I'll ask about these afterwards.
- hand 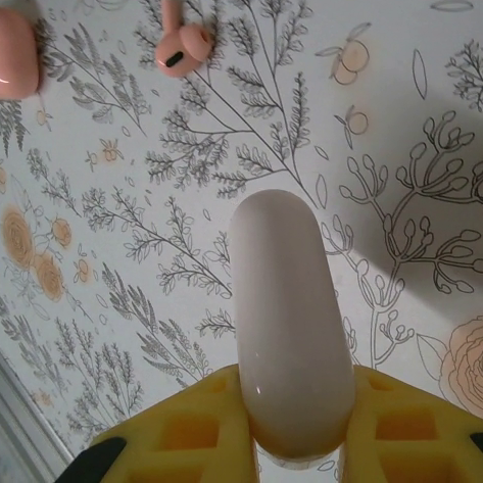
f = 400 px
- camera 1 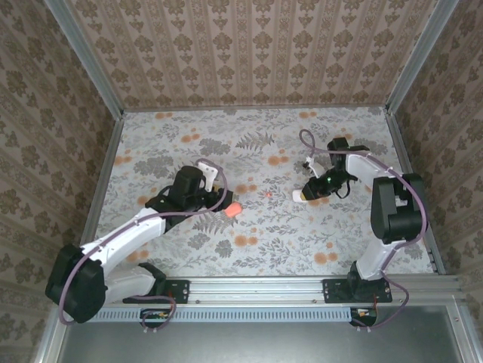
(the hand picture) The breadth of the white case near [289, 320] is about 21mm.
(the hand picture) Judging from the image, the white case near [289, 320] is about 55mm long.
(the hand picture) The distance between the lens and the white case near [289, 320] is 76mm.
